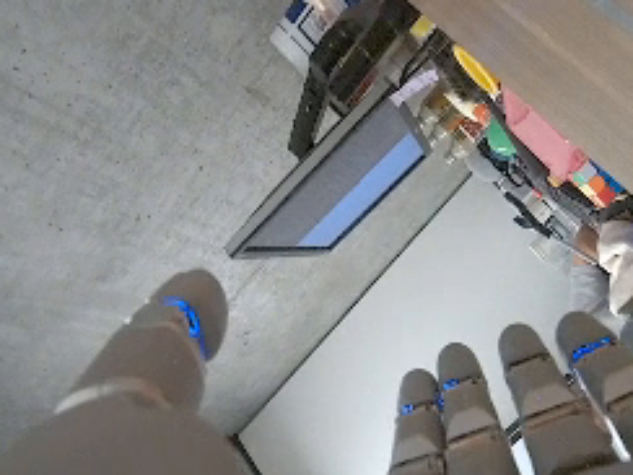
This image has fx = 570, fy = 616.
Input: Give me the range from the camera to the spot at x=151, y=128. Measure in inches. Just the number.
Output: 54.5
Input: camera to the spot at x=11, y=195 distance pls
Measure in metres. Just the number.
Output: 1.272
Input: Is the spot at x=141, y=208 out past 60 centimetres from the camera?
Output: Yes.
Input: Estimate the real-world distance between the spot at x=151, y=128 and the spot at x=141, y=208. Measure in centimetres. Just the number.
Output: 21.6
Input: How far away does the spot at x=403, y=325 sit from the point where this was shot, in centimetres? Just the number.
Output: 231.1
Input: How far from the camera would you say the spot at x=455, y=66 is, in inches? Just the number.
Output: 37.9
